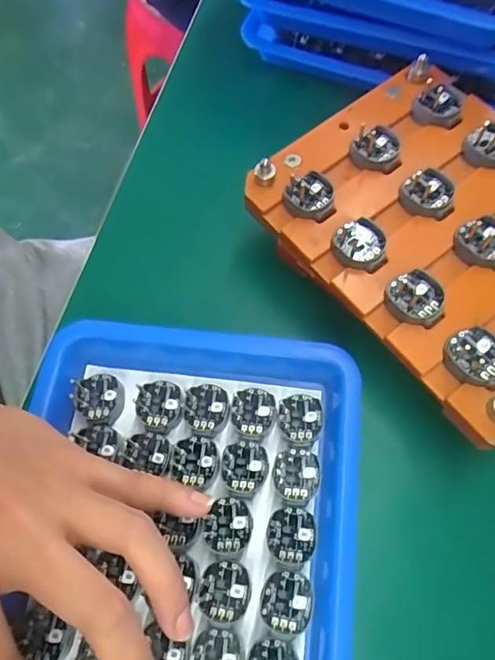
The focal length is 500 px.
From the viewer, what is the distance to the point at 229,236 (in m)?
0.626

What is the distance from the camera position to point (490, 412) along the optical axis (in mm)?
223

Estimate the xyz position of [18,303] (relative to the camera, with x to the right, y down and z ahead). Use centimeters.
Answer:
(-19.9, -2.3, 43.0)

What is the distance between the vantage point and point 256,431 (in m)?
0.265

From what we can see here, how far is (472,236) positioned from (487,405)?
0.284ft

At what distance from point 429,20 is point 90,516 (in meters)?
0.320

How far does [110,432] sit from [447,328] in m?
0.183

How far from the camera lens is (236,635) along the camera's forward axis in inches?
9.06

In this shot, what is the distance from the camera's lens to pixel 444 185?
26.5cm

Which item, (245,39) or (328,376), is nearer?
(328,376)

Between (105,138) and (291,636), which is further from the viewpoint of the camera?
(105,138)

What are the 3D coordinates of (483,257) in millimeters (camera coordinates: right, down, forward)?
(119, -37, 250)

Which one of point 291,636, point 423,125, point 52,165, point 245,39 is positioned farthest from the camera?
point 52,165

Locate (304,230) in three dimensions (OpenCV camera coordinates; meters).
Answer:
(0.030, -0.053, 0.263)

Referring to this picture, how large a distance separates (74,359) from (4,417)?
0.059m

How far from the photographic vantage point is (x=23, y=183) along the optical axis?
1.557 metres

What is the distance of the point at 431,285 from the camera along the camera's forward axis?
0.243 meters

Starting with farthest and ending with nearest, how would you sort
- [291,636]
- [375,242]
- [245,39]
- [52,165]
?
[52,165]
[245,39]
[375,242]
[291,636]

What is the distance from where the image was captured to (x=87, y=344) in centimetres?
28.8

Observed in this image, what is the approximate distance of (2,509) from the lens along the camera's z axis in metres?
0.192

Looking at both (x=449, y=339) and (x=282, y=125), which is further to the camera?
(x=282, y=125)

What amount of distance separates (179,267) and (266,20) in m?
0.374

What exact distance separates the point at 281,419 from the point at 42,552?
130mm
